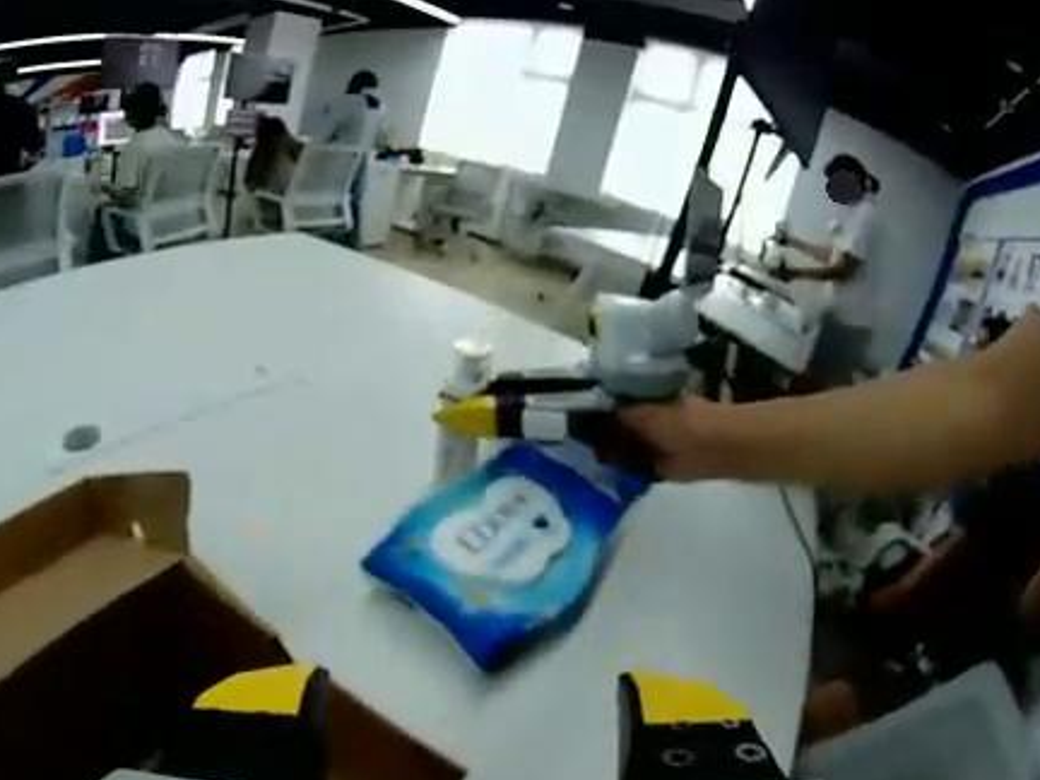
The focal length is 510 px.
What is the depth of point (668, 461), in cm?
37.1
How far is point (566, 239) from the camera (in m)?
2.170
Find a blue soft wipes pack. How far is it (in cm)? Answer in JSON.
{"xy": [499, 552], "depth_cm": 32.5}
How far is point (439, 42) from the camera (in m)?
4.132
